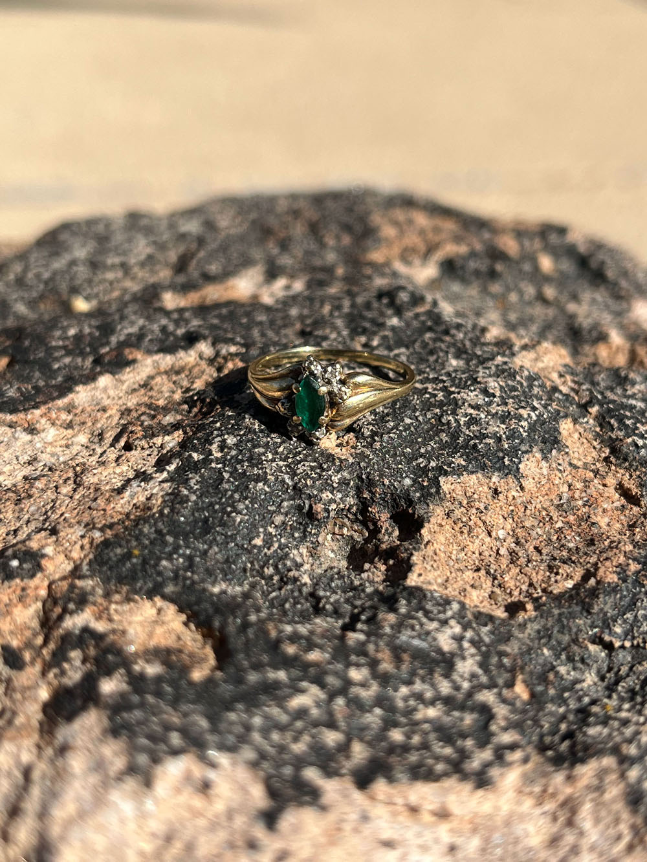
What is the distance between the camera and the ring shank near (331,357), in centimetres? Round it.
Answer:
15 centimeters
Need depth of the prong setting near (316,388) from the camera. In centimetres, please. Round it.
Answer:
14 centimeters
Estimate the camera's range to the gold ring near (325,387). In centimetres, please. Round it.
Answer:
14 centimeters
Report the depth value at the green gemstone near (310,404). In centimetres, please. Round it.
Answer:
14 centimeters
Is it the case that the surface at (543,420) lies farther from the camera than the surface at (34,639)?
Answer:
Yes
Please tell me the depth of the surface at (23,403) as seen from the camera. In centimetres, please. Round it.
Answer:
15 centimeters
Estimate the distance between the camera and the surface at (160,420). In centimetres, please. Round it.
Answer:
15 centimeters
